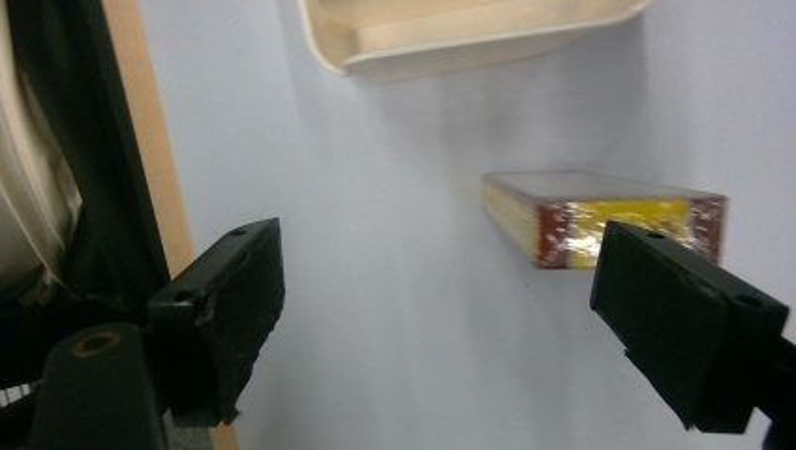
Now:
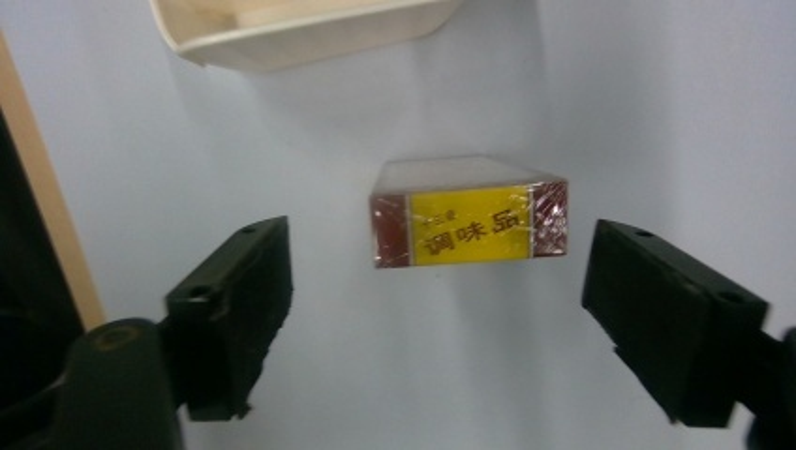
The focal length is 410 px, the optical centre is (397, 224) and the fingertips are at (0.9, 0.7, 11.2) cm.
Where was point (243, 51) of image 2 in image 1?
[387, 65]
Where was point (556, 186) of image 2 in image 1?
[715, 202]
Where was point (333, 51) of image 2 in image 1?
[451, 67]
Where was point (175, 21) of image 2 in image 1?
[320, 34]
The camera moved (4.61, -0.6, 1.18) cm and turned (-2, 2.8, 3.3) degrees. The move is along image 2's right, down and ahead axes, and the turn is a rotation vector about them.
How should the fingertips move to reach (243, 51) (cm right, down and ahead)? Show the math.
In image 1: (387, 65)
Lens distortion: small
Corrected for the turn = (387, 65) rotated by (2, -2.8, -3.3) degrees = (357, 49)
Disparity in x = 357 - 243 = 114 px
Pixels from centre = 357 - 397 = -40 px
Depth = (focal length · move right - pixels from centre · move ahead) / disparity = (410 · 4.61 - (-40) · 1.18) / 114 = (1890.1 - (-47.2)) / 114 = 1937.3 / 114 = 17.0 cm
Right of the camera ≈ -6.5 cm
Down from the camera ≈ -7.3 cm
Offset = (right, down, depth) - fingertips = (-6.5, -7.3, 17.0) - (0.9, 0.7, 11.2) = (-7.4, -8.0, 5.8) cm
Between the fingers? no
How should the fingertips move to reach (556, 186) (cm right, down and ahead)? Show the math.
In image 1: (715, 202)
Lens distortion: small
Corrected for the turn = (715, 202) rotated by (2, -2.8, -3.3) degrees = (683, 172)
Disparity in x = 683 - 556 = 127 px
Pixels from centre = 683 - 397 = 286 px
Depth = (focal length · move right - pixels from centre · move ahead) / disparity = (410 · 4.61 - 286 · 1.18) / 127 = (1890.1 - 337.48) / 127 = 1552.62 / 127 = 12.2 cm
Right of the camera = (x - centre x) · depth / focal length = (556 - 397) · 12.2 / 410 = 4.7 cm
Down from the camera = (y - centre y) · depth / focal length = (186 - 224) · 12.2 / 410 = -1.1 cm
Offset = (right, down, depth) - fingertips = (4.7, -1.1, 12.2) - (0.9, 0.7, 11.2) = (3.8, -1.8, 1.0) cm
Between the fingers? maybe
